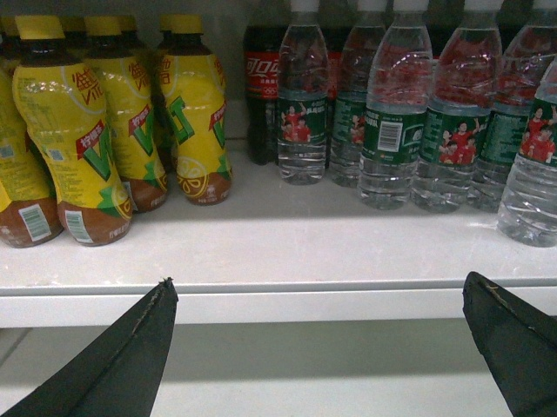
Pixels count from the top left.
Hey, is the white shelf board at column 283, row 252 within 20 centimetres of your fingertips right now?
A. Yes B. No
B
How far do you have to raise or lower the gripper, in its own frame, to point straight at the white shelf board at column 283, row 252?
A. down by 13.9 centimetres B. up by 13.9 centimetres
A
